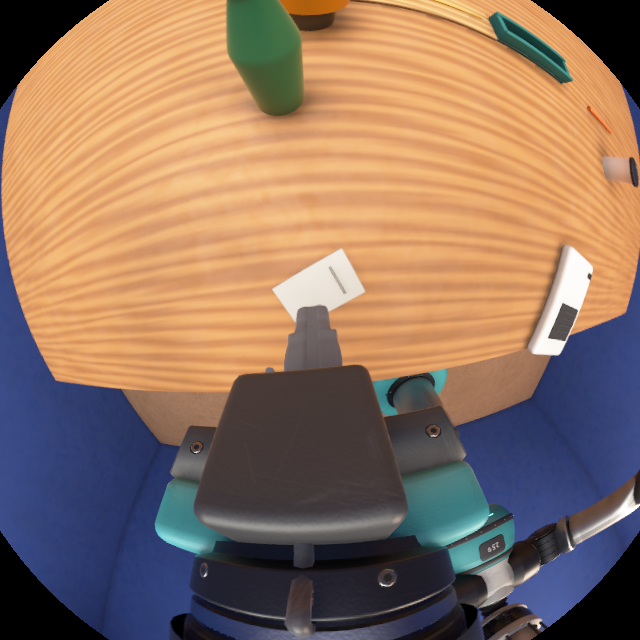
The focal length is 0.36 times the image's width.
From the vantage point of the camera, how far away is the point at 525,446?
1163 mm

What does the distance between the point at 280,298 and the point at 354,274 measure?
3.23 inches

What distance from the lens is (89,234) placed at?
0.618ft

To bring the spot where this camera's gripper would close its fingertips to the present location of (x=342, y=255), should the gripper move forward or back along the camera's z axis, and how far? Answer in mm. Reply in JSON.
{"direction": "forward", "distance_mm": 57}

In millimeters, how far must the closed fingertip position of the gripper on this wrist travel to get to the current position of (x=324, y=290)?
79

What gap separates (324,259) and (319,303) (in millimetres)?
48

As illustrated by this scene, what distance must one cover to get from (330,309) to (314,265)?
2.05 inches

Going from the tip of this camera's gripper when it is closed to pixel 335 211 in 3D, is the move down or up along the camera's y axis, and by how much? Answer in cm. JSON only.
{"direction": "up", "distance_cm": 10.3}

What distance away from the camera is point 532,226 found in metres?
0.206

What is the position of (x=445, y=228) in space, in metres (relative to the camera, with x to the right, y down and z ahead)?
(0.138, -0.101, 0.215)

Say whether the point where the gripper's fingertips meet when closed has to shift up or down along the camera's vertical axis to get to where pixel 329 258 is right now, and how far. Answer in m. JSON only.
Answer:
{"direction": "up", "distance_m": 0.059}

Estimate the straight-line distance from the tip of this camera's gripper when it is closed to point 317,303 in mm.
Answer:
81

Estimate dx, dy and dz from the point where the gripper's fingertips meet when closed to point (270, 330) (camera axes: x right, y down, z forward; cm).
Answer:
(-5.3, 1.5, 9.5)

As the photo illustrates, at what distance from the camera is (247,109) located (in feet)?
0.502

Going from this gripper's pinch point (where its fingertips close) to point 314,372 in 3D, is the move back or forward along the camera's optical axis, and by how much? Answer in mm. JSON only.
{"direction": "back", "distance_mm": 120}

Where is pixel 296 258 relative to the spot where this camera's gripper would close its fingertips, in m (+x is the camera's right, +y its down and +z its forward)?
(-0.019, -0.060, 0.059)

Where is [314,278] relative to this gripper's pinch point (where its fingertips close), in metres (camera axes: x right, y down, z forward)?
(-0.001, -0.040, 0.067)

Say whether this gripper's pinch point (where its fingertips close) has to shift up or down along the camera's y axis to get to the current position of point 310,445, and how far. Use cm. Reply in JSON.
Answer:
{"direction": "down", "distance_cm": 2.2}

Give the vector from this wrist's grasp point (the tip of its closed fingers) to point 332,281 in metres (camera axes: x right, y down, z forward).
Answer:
(0.018, -0.037, 0.069)

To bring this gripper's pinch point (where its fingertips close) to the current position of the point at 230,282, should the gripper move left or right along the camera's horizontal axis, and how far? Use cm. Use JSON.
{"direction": "left", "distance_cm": 9.2}
